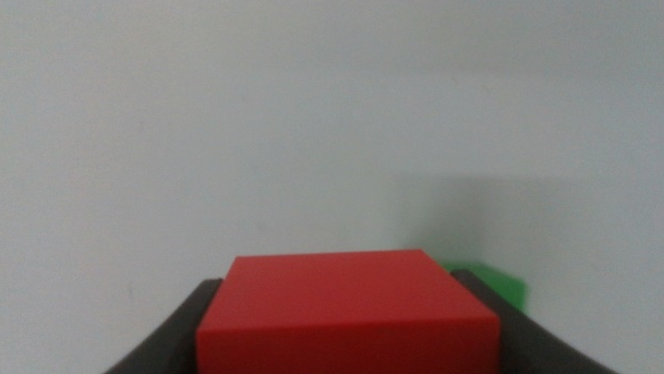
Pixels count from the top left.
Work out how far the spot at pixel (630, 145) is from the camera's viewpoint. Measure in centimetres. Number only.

28.5

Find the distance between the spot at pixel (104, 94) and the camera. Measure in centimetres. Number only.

25.3

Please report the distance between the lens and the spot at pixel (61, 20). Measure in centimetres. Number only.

25.1

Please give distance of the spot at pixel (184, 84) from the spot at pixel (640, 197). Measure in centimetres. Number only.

26.0

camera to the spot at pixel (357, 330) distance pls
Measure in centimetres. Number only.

9.5

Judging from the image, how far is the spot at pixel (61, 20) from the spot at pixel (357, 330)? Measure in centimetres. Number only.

24.0

